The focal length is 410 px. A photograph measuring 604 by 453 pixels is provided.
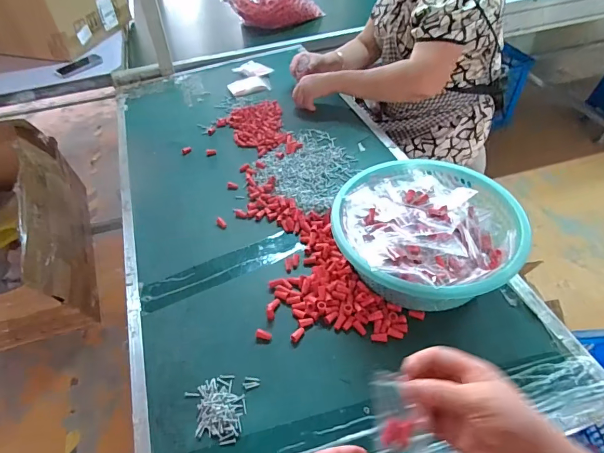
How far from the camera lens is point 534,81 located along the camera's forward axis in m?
2.365

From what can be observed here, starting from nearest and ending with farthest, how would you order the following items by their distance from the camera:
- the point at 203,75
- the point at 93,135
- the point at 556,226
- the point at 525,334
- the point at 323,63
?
the point at 525,334 < the point at 323,63 < the point at 203,75 < the point at 556,226 < the point at 93,135

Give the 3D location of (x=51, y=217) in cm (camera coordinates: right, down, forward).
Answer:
(-81.6, -2.8, 125.9)

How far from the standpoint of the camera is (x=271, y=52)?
1.260m

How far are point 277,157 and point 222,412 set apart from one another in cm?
54.6

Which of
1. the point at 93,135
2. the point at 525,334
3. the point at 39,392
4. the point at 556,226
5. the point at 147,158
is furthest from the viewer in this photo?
the point at 93,135

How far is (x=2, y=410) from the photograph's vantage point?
4.427 ft

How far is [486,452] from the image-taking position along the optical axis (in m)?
0.348

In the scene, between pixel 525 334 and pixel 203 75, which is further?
pixel 203 75

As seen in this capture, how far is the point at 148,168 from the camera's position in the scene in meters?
0.902

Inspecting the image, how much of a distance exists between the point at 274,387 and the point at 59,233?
1060 millimetres

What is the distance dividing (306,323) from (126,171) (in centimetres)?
58.2

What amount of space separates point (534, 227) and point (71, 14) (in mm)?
1930

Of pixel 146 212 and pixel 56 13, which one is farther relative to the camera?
pixel 56 13

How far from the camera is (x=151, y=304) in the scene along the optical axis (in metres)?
0.647

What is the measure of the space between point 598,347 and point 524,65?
1.475 metres

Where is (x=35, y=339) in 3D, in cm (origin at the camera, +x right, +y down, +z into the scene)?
(-95.9, 40.6, 138.7)

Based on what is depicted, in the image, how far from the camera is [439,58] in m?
0.865

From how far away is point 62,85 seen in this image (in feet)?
4.098

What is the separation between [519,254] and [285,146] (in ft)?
1.710

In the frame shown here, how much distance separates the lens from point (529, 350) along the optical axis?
0.576 metres

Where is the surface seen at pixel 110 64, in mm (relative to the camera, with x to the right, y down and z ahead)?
(-656, -554, 1340)

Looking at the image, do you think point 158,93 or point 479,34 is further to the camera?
point 158,93
